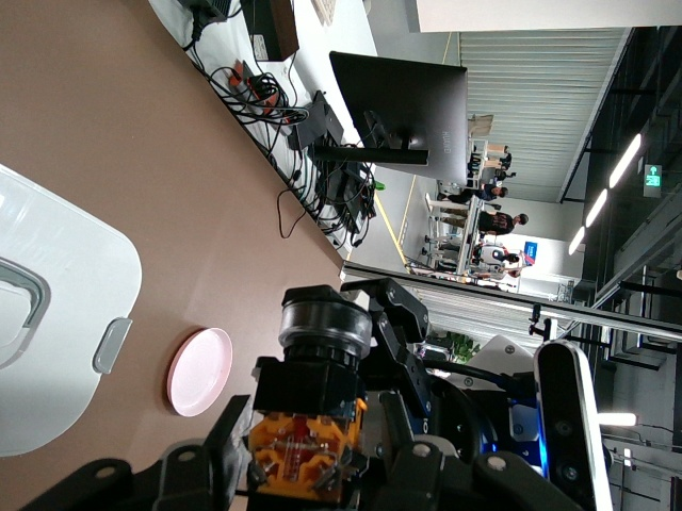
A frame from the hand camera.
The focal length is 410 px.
What distance is the surface at (x=322, y=148) from the camera at in m? Answer in JSON.
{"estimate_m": 1.137}
What's the range from the camera to the surface at (x=335, y=28) in m? Answer in JSON.
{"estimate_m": 1.149}
Check whether the distance from the camera to the surface at (x=390, y=487) exceeds 0.2 metres. Answer in JSON.
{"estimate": false}
